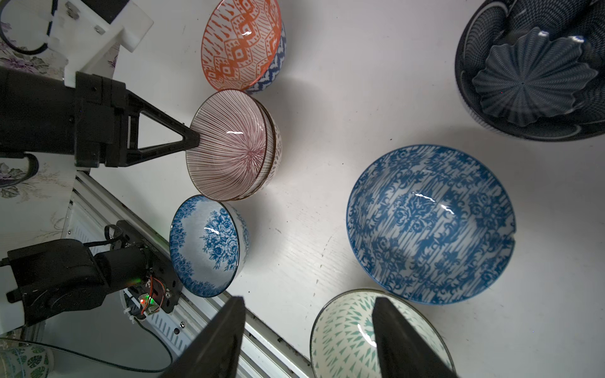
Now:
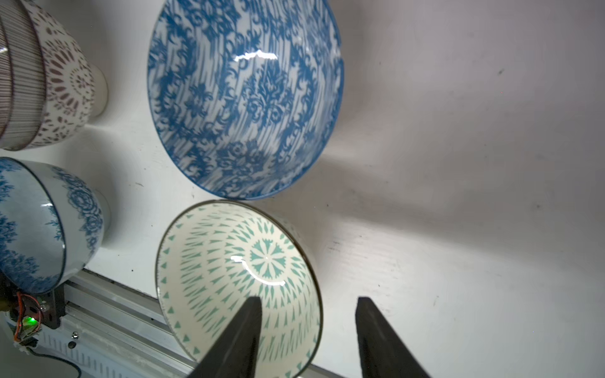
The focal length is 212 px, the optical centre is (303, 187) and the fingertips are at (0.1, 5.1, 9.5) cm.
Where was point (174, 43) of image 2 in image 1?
[373, 174]
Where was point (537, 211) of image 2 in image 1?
out of view
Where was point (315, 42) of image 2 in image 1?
[478, 203]
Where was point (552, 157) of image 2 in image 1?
out of view
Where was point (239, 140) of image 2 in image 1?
[384, 236]
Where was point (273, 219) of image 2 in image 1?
[428, 322]
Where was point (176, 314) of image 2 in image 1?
[319, 368]
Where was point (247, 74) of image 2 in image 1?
[403, 192]
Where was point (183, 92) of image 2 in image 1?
[362, 200]
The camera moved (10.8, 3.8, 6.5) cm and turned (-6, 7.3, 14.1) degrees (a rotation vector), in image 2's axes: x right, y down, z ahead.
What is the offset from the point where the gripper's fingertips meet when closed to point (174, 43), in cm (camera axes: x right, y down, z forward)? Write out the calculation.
Match in image 1: (373, 174)
Lens distortion: small
With the camera's turn undone = (373, 174) rotated by (6, -7.3, -14.1) degrees = (337, 139)
Disparity in x = 337 − 174 = 163 px
Pixels from centre = 337 − 303 = 34 px
Depth = (focal length × move right − pixels from centre × move ahead) ÷ disparity = (212 × 10.8 − 34 × 6.5) ÷ 163 = (2289.6 − 221) ÷ 163 = 2068.6 ÷ 163 = 12.7 cm
Right of the camera ≈ -7.8 cm
Down from the camera ≈ -8.1 cm
From the fingertips = (right, down, depth) − fingertips = (-7.8, -8.1, 12.7) − (0.1, 5.1, 9.5) = (-7.9, -13.2, 3.2) cm
Is that point where the fingertips would close? no
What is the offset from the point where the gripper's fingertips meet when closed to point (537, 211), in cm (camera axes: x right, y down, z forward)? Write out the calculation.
Match in image 1: out of view, so can't triangulate
Depth by eye ≈ 13.3 cm
Right of the camera = (x − centre x) × depth ÷ focal length = (537 − 303) × 13.3 ÷ 212 = 14.7 cm
Down from the camera = (y − centre y) × depth ÷ focal length = (211 − 187) × 13.3 ÷ 212 = 1.5 cm
From the fingertips = (right, down, depth) − fingertips = (14.7, 1.5, 13.3) − (0.1, 5.1, 9.5) = (14.6, -3.6, 3.8) cm
Is that point where the fingertips would close? no
